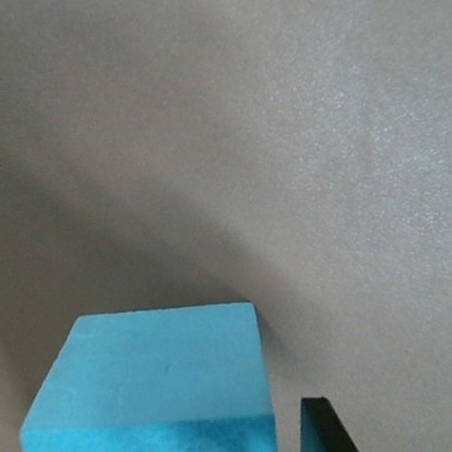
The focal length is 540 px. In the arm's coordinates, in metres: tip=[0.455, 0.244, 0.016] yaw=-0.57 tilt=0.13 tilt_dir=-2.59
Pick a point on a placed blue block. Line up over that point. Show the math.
Placed blue block: pixel (149, 430)
Spot straight below the gripper: (143, 406)
Offset right in the picture ≈ 0.006 m
Offset up in the picture ≈ 0.020 m (as if seen from straight overhead; perspective puts the point's pixel below the landing spot)
Picture right, in the arm's axes = (cos(yaw), sin(yaw)) = (cos(-0.57), sin(-0.57)) = (0.842, -0.540)
Picture up, in the arm's axes = (-sin(yaw), cos(yaw)) = (0.540, 0.842)
Move = offset right · picture right + offset up · picture up = 0.006 · (0.842, -0.540) + 0.020 · (0.540, 0.842) = (0.016, 0.014) m
New position = tip + move = (0.455, 0.244) + (0.016, 0.014) = (0.471, 0.258) m
Distance to move = √(0.016² + 0.014²) = 0.021 m
Lined up before the move (within 0.02 m)? 0.021 ≥ 0.02, so no
